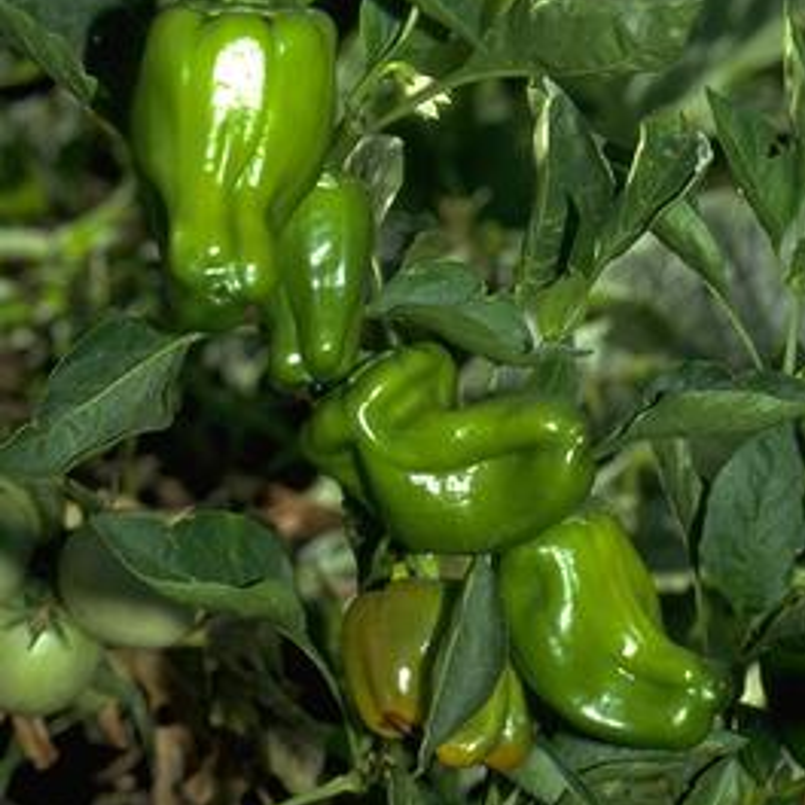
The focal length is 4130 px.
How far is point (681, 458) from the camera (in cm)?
141.2
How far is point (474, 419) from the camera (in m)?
1.311
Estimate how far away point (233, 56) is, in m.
1.242
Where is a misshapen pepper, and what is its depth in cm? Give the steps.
Location: (233, 141)
Edge pixels: (208, 324), (248, 10)
Apparent size = sqrt((248 - 208)^2 + (324 - 10)^2) = 317 px
True size: about 9.6 cm
Distance = focal length * true size / apparent size = 4130 * 9.6 / 317 = 125.1 cm
